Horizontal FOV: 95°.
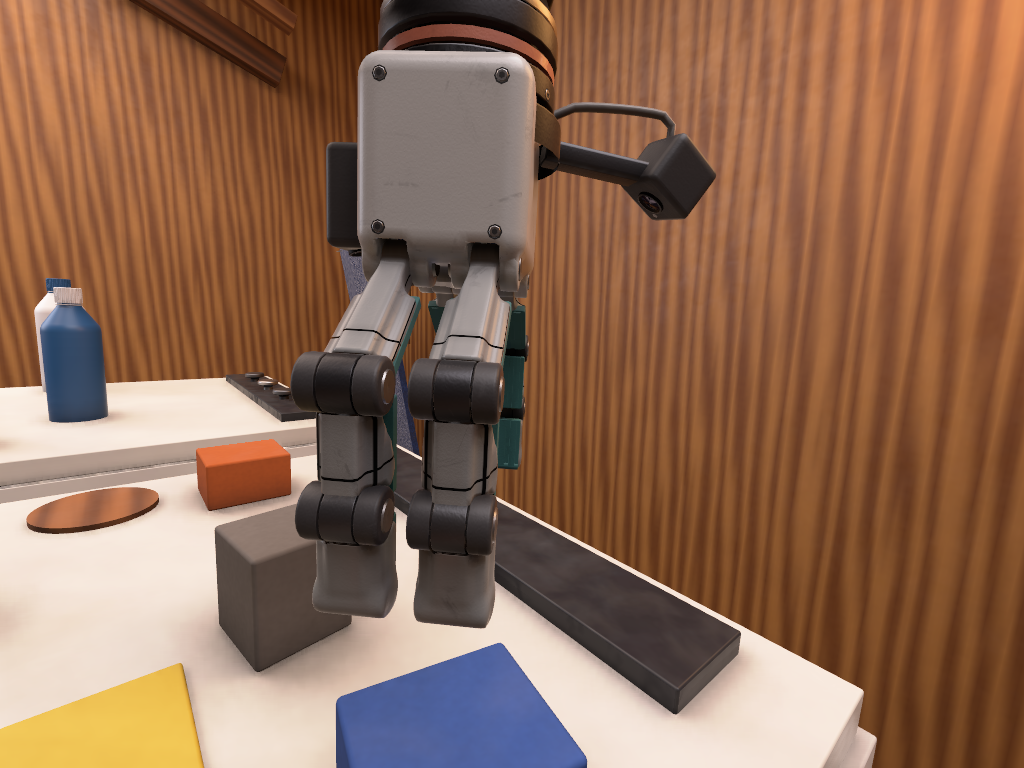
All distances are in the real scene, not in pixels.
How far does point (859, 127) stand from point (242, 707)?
1409mm

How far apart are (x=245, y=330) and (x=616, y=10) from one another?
2144mm

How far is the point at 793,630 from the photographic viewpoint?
1.19 meters

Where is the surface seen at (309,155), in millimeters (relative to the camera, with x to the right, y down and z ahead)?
(-1076, -1214, 2481)

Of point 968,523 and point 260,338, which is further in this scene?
point 260,338

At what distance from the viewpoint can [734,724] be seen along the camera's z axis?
0.943 feet

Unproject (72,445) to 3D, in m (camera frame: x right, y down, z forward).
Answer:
(-0.692, 0.097, 0.735)

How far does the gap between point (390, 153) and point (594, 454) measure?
5.196 ft

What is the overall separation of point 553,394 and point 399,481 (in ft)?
4.01

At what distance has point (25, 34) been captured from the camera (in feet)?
5.84

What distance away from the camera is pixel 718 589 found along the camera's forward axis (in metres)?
1.34

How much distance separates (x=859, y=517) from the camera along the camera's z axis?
3.509ft

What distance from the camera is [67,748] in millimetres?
246

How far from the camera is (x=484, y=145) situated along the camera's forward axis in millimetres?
133

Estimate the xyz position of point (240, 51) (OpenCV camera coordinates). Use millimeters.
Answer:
(-1253, -1535, 2155)

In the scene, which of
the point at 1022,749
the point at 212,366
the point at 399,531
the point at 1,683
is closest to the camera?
the point at 1,683

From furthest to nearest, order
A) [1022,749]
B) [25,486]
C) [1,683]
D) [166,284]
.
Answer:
[166,284], [1022,749], [25,486], [1,683]

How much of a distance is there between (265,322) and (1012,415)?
2.77 meters

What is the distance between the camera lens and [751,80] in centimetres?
118.6

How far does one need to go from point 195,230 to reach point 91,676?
245.0 cm

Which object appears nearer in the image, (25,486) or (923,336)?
(25,486)

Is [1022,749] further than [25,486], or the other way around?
[1022,749]

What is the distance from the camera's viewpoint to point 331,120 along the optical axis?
252.6 centimetres
